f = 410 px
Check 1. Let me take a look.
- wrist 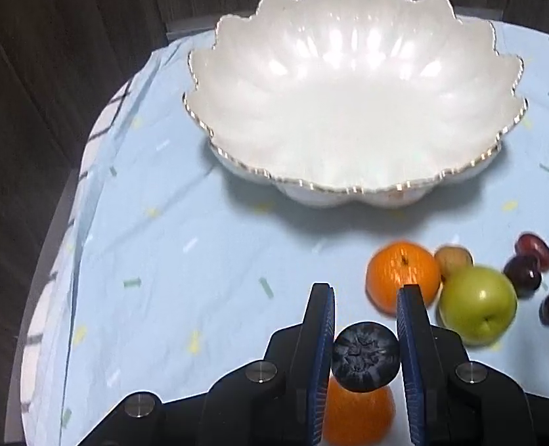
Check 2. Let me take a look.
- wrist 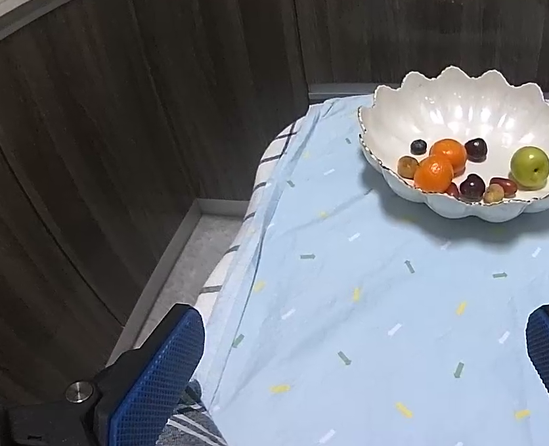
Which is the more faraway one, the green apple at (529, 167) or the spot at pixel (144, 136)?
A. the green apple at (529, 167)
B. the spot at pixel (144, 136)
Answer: B. the spot at pixel (144, 136)
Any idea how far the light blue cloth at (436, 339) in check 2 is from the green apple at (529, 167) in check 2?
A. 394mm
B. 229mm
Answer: B. 229mm
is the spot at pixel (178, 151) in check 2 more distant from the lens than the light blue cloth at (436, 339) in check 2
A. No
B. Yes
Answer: B. Yes
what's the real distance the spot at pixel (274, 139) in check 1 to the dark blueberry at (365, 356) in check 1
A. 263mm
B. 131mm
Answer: A. 263mm
